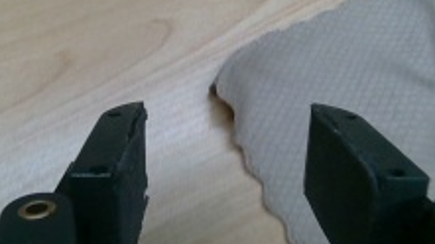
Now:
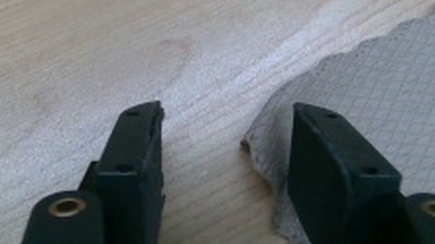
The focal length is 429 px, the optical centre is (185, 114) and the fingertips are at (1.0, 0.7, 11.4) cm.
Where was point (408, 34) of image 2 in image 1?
[323, 20]
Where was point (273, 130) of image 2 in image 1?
[230, 79]
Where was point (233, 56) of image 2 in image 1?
[202, 31]
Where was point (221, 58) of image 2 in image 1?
[193, 32]
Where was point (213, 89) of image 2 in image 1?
[187, 53]
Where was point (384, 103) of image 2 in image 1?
[306, 64]
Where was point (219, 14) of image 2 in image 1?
[193, 3]
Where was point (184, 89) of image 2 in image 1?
[165, 53]
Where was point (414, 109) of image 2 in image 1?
[326, 69]
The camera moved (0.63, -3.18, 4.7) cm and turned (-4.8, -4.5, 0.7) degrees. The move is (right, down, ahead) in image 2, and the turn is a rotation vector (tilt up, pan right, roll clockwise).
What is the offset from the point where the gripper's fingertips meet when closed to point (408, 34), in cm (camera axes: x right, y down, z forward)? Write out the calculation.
In image 1: (323, 20)
Lens distortion: small
Without the rotation = (323, 20) rotated by (4.8, 4.5, -0.7) degrees = (363, -24)
Shift in y = -24 - 34 = -58 px
Pixels from centre = -24 - 114 = -138 px
Depth = (focal length · move down - pixels from centre · move ahead) / shift = (429 · (-3.18) - (-138) · 4.7) / (-58) = (-1364.22 - (-648.6)) / (-58) = -715.62 / (-58) = 12.3 cm
Right of the camera = (x - centre x) · depth / focal length = (408 - 185) · 12.3 / 429 = 6.4 cm
Down from the camera = (y - centre y) · depth / focal length = (34 - 114) · 12.3 / 429 = -2.3 cm
Offset = (right, down, depth) - fingertips = (6.4, -2.3, 12.3) - (1.0, 0.7, 11.4) = (5.4, -3.0, 0.9) cm
Would closing now pinch that exact spot? no
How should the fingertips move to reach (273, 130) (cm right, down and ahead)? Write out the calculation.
In image 1: (230, 79)
Lens distortion: small
Without the rotation = (230, 79) rotated by (4.8, 4.5, -0.7) degrees = (264, 41)
Shift in y = 41 - 130 = -89 px
Pixels from centre = 41 - 114 = -73 px
Depth = (focal length · move down - pixels from centre · move ahead) / shift = (429 · (-3.18) - (-73) · 4.7) / (-89) = (-1364.22 - (-343.1)) / (-89) = -1021.12 / (-89) = 11.5 cm
Right of the camera = (x - centre x) · depth / focal length = (273 - 185) · 11.5 / 429 = 2.4 cm
Down from the camera = (y - centre y) · depth / focal length = (130 - 114) · 11.5 / 429 = 0.4 cm
Offset = (right, down, depth) - fingertips = (2.4, 0.4, 11.5) - (1.0, 0.7, 11.4) = (1.4, -0.3, 0.1) cm
Would closing now pinch that exact spot? yes
